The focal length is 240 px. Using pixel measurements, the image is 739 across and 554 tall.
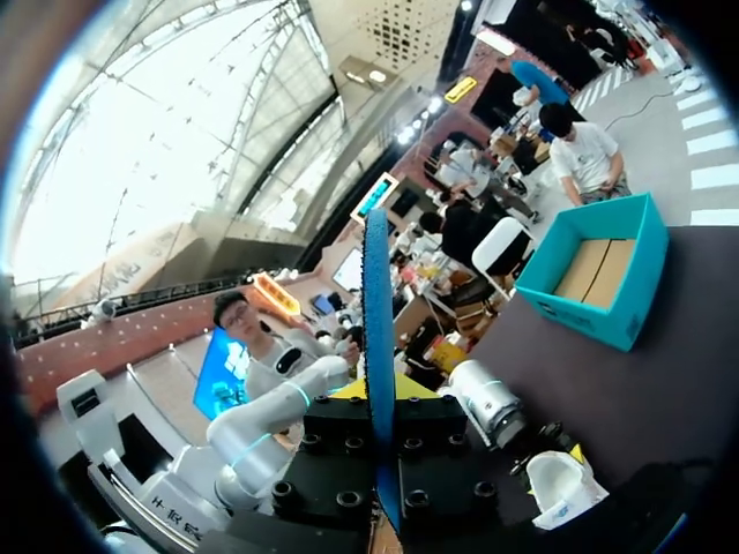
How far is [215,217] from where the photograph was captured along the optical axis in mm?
4109

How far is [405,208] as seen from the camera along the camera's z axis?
689.5 cm

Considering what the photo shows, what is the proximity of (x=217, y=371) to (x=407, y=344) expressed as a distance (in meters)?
1.995

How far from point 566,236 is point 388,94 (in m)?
6.414

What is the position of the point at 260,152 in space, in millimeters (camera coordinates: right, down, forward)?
(-2765, -2887, 4275)

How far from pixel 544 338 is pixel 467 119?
664.2 cm

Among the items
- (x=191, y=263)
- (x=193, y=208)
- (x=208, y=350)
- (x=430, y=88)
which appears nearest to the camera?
(x=208, y=350)

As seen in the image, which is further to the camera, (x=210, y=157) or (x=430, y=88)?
(x=430, y=88)

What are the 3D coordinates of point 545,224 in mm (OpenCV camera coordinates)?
(1942, -725, 2442)

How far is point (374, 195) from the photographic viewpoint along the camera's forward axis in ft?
22.893

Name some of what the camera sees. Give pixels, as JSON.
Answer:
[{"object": "narrow blue strip", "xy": [375, 347]}]

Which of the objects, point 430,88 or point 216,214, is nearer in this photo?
point 216,214

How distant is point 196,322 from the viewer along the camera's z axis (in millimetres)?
2792

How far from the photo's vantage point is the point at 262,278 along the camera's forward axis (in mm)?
4972

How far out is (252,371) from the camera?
901 millimetres

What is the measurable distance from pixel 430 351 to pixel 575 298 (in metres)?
1.723

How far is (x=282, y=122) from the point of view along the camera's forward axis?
13.782ft

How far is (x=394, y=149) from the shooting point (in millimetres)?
6514
